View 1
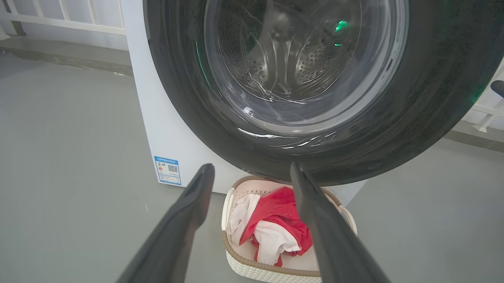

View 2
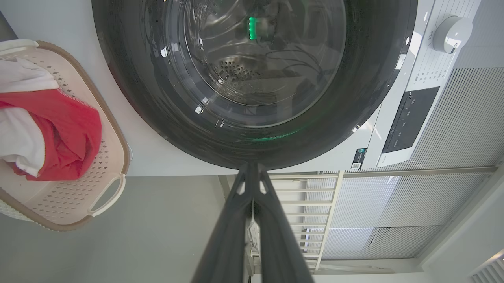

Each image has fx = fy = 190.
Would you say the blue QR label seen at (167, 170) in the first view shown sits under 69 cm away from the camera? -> Yes
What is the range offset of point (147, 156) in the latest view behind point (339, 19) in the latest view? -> 17.0 cm
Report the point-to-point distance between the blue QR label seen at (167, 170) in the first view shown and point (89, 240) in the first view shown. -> 24.3 cm
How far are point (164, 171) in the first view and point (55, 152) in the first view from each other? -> 37.0 cm
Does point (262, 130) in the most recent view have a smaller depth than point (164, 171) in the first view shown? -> Yes
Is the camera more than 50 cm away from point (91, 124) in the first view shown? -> Yes
